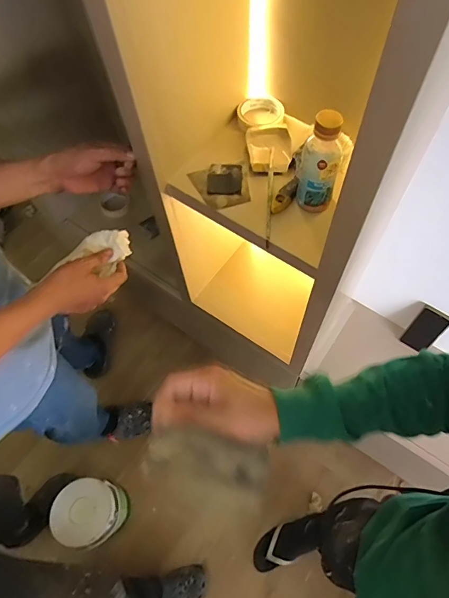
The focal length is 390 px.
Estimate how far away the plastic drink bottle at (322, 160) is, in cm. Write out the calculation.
Edge pixels: (334, 110), (306, 211)
Physical span ≈ 16.7 cm
Apparent span = √((334 - 306)² + (211 - 110)²) = 105 px
Depth = focal length · physical span / apparent span = 390 · 16.7 / 105 = 62.0 cm
